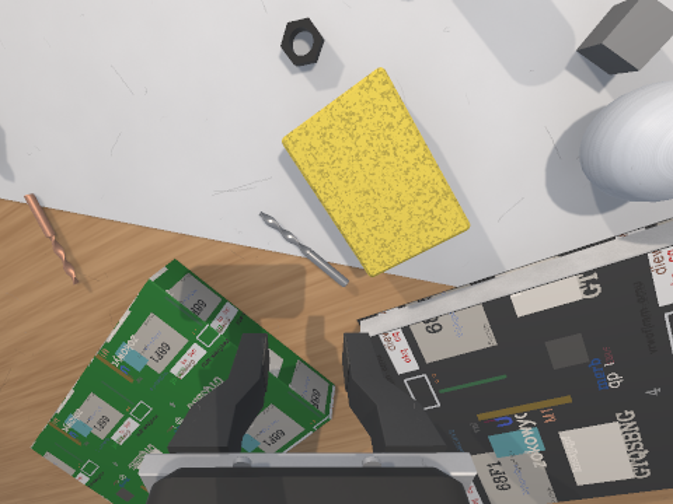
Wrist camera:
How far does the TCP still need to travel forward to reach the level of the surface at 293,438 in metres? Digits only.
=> 0.042
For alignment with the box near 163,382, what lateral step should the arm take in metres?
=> 0.103 left
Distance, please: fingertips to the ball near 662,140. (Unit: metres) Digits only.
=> 0.161
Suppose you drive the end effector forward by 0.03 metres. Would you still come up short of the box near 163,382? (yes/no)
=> yes
